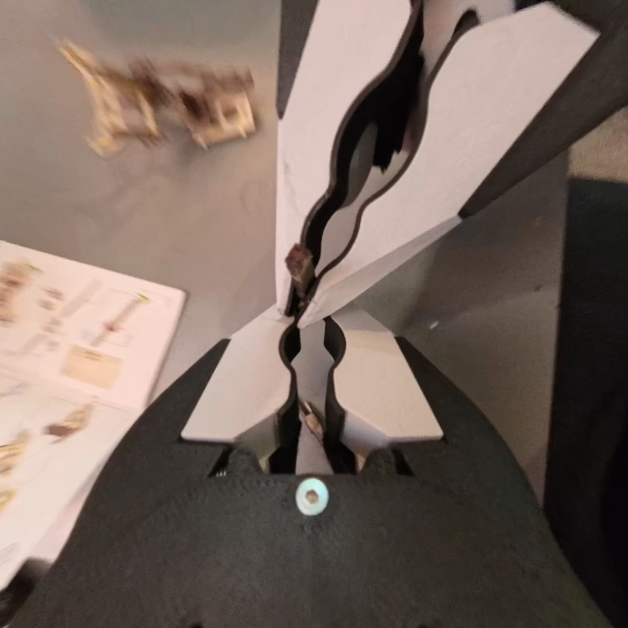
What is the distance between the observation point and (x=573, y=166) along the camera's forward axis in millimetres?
883

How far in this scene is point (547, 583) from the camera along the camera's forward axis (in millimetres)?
42

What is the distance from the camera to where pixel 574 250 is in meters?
0.181

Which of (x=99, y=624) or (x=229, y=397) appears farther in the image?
(x=229, y=397)

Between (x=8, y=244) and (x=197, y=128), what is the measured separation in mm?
176

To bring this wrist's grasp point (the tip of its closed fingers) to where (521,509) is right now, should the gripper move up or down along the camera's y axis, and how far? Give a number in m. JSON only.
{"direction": "down", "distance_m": 0.053}

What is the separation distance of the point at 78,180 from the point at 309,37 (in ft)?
0.804

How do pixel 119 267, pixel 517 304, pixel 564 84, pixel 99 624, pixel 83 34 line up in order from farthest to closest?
pixel 83 34, pixel 119 267, pixel 517 304, pixel 564 84, pixel 99 624

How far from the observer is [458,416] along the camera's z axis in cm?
6.8

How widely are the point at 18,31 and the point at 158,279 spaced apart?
0.956 ft

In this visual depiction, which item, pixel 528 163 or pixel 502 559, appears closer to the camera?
pixel 502 559

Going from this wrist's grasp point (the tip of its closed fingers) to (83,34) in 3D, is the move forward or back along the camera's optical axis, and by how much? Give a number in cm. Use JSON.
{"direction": "forward", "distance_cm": 8.9}

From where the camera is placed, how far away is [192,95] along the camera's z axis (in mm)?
193

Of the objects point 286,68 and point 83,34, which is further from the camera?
point 83,34

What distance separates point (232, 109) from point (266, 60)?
2.17 inches

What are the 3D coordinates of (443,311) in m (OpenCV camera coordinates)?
(0.088, -0.002, 0.178)

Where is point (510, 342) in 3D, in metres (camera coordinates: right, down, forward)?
(0.129, 0.018, 0.172)

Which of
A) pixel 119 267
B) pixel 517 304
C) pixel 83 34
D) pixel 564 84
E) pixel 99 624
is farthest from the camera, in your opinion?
pixel 83 34

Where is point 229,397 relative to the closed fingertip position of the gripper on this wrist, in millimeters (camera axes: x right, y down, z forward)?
(-23, 38, -79)

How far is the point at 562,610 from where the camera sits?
3.9 centimetres

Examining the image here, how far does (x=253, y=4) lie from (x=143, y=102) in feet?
0.501

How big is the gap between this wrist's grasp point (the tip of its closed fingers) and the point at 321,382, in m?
0.067

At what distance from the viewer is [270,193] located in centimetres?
20.2

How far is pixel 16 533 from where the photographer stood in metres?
0.128

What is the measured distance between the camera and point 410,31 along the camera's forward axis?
0.064 m

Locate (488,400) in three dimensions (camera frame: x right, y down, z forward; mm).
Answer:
(111, 55, 168)

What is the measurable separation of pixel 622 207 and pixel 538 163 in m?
0.215
